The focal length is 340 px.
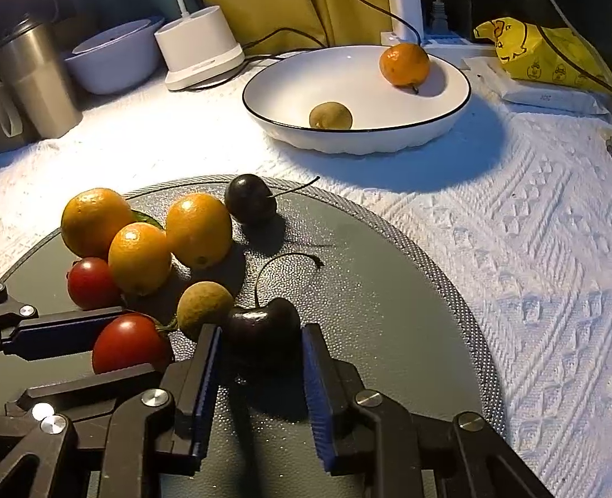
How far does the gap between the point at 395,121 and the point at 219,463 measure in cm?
23.5

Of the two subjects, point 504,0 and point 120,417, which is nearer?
point 120,417

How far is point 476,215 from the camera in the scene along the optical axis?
0.170 meters

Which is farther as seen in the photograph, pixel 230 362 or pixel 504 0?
pixel 504 0

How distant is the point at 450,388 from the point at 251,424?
0.244ft

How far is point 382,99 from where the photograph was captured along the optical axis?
0.259m

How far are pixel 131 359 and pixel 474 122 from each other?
0.269 meters

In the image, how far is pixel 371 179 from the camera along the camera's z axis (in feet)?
0.657

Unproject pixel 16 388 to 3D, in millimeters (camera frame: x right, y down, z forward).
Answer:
(-150, 77, 122)

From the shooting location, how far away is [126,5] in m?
0.380

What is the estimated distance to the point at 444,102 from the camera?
23.5 cm

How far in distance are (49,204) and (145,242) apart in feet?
0.583

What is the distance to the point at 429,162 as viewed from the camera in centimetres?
20.5

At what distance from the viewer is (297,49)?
39.7cm

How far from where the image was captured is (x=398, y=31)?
313 millimetres

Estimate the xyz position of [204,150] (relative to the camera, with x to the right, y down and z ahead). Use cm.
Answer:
(-7.8, -7.7, 25.0)

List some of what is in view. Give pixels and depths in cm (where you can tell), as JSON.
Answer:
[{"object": "steel tumbler", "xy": [37, 84], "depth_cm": 27.1}, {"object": "white knit cloth", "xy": [570, 269]}]

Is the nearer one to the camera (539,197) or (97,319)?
(97,319)
